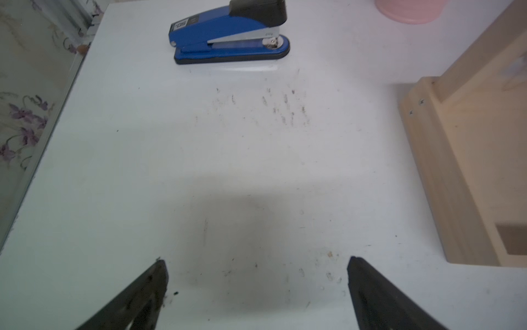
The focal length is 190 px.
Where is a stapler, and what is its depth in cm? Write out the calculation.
Pixel: (233, 32)
Endpoints: (168, 34), (279, 28)
Apparent size = √((279 - 168)² + (34 - 28)²) = 111 px
Actual size ≈ 13.7 cm
Distance = focal length · actual size / apparent size = 190 · 13.7 / 111 = 23.5 cm
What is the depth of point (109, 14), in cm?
30.9
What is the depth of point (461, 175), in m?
0.136
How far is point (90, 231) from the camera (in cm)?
17.0
